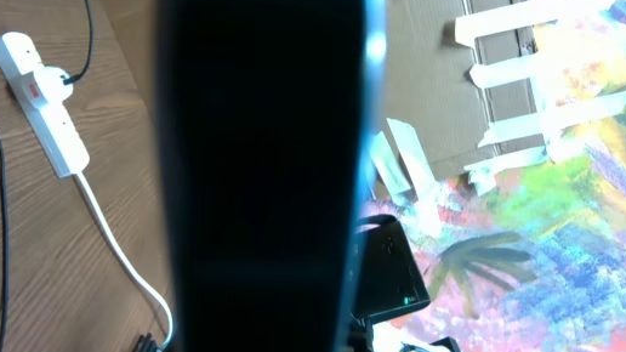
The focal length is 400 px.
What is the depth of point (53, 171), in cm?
55.5
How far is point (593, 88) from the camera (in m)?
0.864
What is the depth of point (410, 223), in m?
0.995
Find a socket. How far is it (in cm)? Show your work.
Pixel: (27, 73)
Endpoints: (13, 32), (84, 167)
Apparent size = sqrt((84 - 13)^2 + (167 - 32)^2) = 153 px
Physical size: about 20.6 cm
Distance from the camera = focal length * physical size / apparent size = 400 * 20.6 / 153 = 53.9 cm
